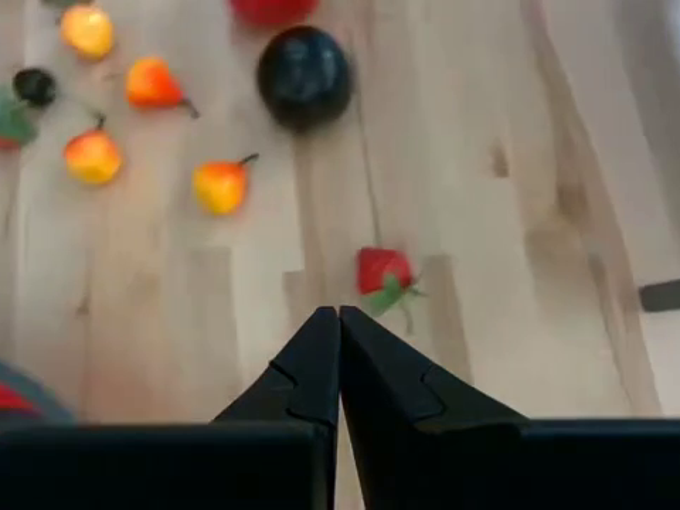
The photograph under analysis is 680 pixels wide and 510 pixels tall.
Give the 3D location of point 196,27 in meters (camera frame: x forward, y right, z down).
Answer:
(0.303, -0.098, -0.154)

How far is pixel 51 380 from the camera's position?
0.828 feet

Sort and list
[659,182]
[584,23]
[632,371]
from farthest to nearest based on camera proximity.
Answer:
[584,23], [659,182], [632,371]

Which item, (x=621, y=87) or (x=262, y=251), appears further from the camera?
(x=621, y=87)

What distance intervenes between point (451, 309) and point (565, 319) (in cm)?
6.6

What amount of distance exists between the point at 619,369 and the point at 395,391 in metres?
0.256

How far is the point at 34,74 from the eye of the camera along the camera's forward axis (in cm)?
27.1

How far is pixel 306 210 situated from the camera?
0.920 feet

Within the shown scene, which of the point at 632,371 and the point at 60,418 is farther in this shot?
the point at 632,371

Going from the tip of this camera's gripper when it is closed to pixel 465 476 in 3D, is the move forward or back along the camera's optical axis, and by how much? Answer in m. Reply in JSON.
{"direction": "back", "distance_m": 0.065}

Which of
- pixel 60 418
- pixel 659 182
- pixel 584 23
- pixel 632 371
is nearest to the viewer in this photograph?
pixel 60 418

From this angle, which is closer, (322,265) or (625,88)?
(322,265)

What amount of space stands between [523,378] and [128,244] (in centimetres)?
24.4

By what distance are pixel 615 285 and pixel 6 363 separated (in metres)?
0.359

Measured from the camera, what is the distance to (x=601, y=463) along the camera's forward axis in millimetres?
36

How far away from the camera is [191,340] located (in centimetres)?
26.1

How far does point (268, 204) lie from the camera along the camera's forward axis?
28.0 centimetres

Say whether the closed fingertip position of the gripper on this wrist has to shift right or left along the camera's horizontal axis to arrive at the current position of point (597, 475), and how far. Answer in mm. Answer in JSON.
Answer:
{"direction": "right", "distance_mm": 18}

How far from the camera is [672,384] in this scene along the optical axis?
27.0 centimetres

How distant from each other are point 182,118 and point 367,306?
16.8 cm

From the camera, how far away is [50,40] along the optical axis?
0.297 metres

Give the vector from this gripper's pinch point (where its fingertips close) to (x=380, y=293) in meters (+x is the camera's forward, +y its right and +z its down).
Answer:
(0.137, 0.019, 0.002)

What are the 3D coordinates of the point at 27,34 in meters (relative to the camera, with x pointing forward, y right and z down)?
(0.297, -0.216, -0.152)

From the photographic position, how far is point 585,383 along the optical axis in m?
0.268

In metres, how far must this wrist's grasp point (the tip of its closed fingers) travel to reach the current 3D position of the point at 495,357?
0.184

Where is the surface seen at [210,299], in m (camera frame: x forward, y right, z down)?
(0.267, -0.077, 0.026)

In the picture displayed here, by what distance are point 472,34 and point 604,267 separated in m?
0.169
